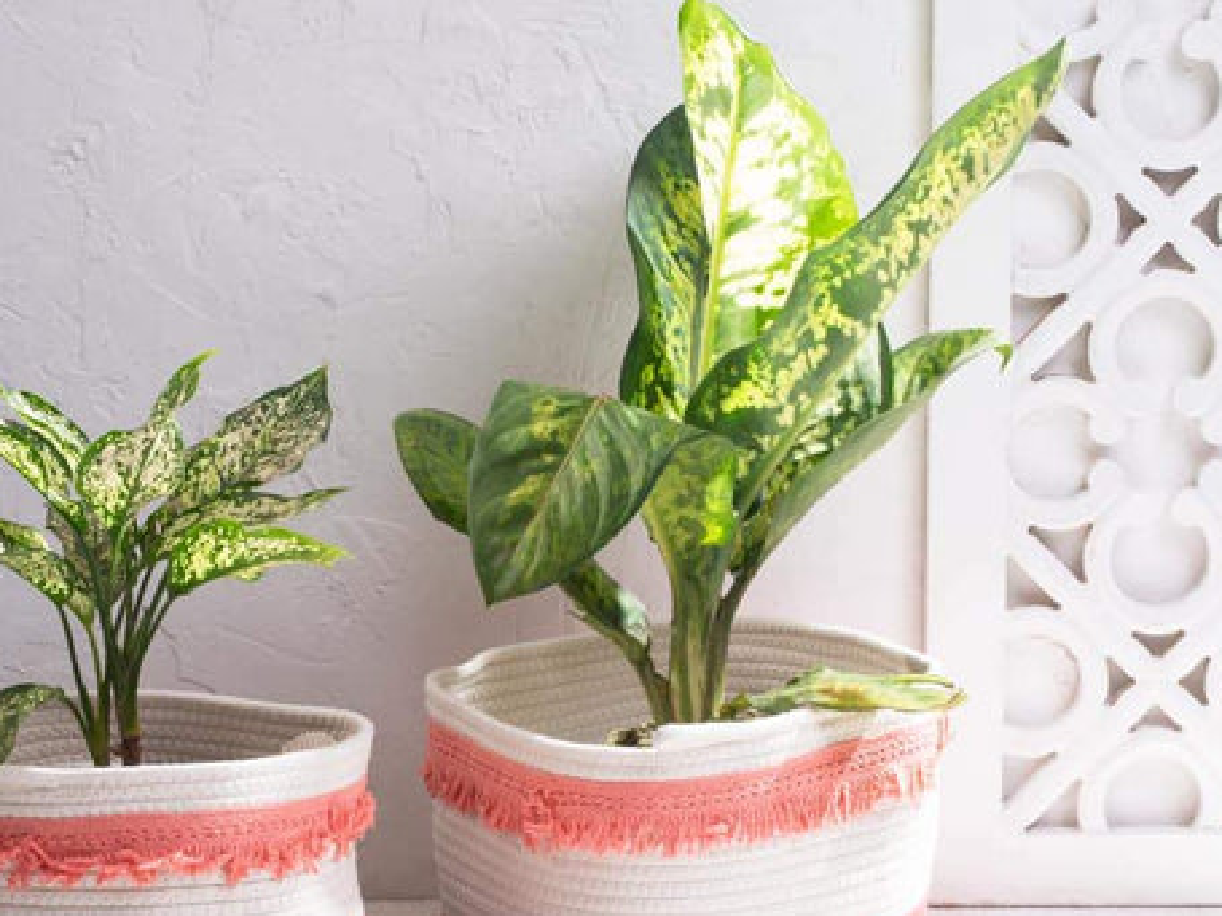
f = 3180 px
- Which is at a greater distance from the camera, the basket rim at [667, 756] or the point at [1097, 337]?
= point at [1097, 337]
- Which is at a greater distance from the camera, the point at [288, 592] or the cotton rope basket at [124, 898]?
= point at [288, 592]
- Which is at a greater distance from the camera, the fringe trim on basket at [100, 842] or the point at [1032, 586]?
= point at [1032, 586]
- how far between the cotton rope basket at [124, 898] and the potted plant at [702, 731]
Give it in m.
= 0.30
- How far is the point at [1032, 586] away from the basket rim at [667, 756] in m?
= 0.43
